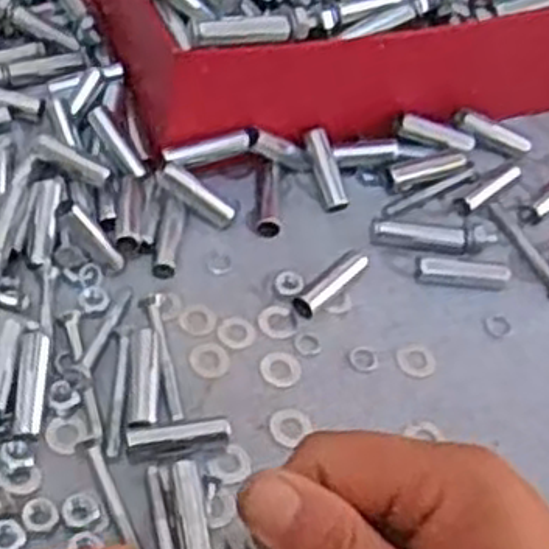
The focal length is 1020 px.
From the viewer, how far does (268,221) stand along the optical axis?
460mm

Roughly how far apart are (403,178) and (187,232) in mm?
107

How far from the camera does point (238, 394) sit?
1.356ft

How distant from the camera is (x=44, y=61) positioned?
0.50 metres

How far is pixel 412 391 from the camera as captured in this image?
428 mm

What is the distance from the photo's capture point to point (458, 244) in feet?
1.55

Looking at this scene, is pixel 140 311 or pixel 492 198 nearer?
pixel 140 311

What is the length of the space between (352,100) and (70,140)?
5.37 inches

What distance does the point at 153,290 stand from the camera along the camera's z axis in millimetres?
435

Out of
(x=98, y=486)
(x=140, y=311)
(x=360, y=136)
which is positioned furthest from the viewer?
(x=360, y=136)

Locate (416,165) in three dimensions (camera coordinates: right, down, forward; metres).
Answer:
(0.067, -0.052, 0.491)

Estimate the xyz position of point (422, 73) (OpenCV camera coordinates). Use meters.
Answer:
(0.071, -0.098, 0.497)

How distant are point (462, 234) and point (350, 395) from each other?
0.10m

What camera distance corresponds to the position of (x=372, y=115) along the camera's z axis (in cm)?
50.8

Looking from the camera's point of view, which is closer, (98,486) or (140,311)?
(98,486)

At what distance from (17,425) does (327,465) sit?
0.14 meters

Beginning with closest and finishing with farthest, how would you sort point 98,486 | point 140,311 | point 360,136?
point 98,486 < point 140,311 < point 360,136

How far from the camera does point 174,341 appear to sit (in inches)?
16.64

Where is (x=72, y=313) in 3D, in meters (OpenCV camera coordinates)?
(-0.084, 0.016, 0.417)

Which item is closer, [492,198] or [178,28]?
[178,28]

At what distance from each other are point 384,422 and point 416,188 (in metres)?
0.13

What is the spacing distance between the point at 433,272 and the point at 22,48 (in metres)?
0.23

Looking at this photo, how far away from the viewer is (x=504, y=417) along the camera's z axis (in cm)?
42.9
